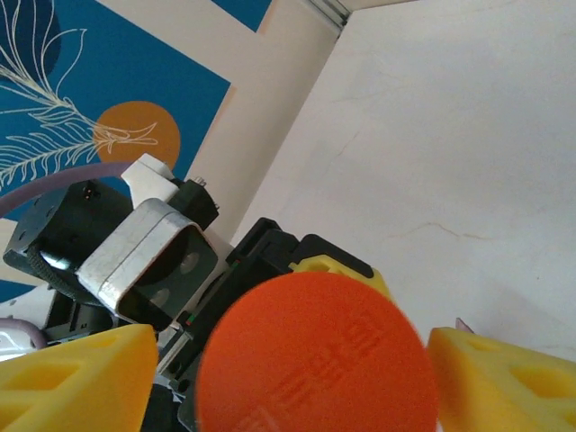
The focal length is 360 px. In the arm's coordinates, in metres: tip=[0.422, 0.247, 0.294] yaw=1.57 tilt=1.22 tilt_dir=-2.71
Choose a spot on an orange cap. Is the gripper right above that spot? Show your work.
Orange cap: at (312, 353)
Going straight down, the gripper lands: right of the image
Gap right in the image ≈ 0.021 m (as if seen from straight overhead; perspective puts the point's pixel left of the landing spot)
Gap up in the image ≈ -0.007 m
Image right, in the arm's axes = (cos(yaw), sin(yaw)) = (cos(1.57), sin(1.57)) = (0.001, 1.000)
Image up, in the arm's axes = (-sin(yaw), cos(yaw)) = (-1.000, 0.001)
Move = gap right × image right + gap up × image up = 0.021 × (0.001, 1.000) + (-0.007) × (-1.000, 0.001) = (0.007, 0.021) m
New position = tip + move = (0.422, 0.247) + (0.007, 0.021) = (0.429, 0.268) m
Distance to move = √(0.007² + 0.021²) = 0.022 m
Lined up (within 0.02 m)? 0.022 ≥ 0.02, so no
